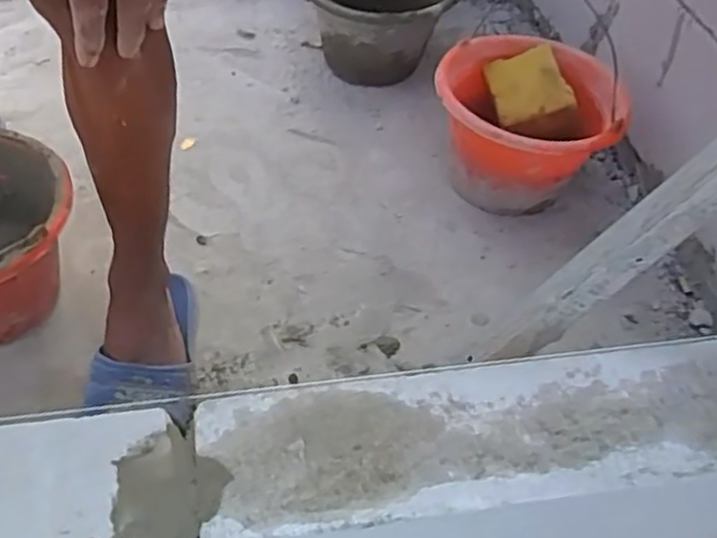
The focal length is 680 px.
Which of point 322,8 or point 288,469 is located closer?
point 288,469

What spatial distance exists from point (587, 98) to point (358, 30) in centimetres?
33.8

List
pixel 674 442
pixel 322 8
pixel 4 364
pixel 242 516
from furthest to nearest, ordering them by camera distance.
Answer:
pixel 322 8, pixel 4 364, pixel 674 442, pixel 242 516

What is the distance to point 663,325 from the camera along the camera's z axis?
2.716ft

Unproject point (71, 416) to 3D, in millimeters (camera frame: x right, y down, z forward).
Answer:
(-197, 101, 458)

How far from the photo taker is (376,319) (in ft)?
2.682

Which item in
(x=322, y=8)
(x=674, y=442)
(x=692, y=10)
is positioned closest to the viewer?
(x=674, y=442)

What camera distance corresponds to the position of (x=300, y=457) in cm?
44.9

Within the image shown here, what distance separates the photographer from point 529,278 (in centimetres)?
88.7

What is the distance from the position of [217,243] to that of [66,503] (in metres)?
0.489

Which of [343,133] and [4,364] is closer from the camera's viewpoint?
[4,364]

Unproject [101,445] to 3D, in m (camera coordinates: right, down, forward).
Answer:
(-0.170, 0.117, 0.444)

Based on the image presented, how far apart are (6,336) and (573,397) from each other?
1.944 feet

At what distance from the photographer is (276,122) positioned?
3.408ft

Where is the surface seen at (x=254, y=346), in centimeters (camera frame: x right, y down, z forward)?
(-12.0, 8.9, 77.8)

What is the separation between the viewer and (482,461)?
45.8 centimetres

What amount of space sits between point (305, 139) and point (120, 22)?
0.584 m

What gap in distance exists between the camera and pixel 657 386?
1.654 feet

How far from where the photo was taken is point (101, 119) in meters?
0.533

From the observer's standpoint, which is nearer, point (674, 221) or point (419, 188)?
point (674, 221)

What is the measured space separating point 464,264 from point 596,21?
45.1 centimetres

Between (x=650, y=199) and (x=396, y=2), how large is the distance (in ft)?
2.099

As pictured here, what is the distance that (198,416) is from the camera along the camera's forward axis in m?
0.460
